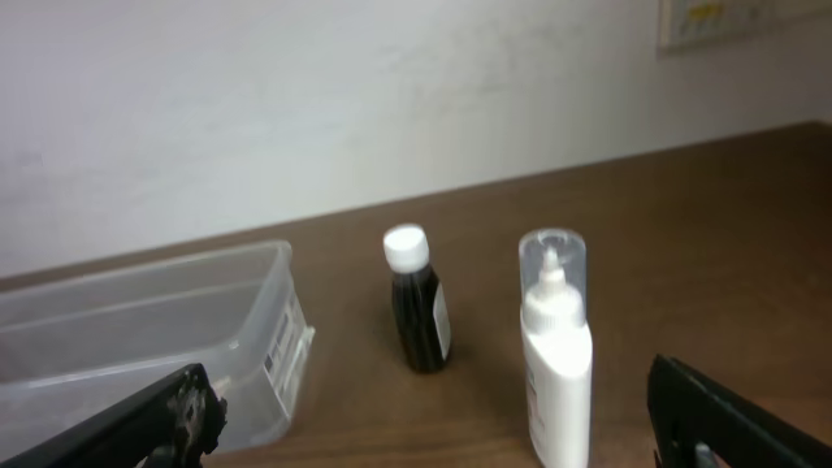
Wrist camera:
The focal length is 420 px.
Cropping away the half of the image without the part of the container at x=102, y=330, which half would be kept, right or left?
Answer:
left
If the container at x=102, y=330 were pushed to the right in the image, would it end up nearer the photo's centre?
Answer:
yes
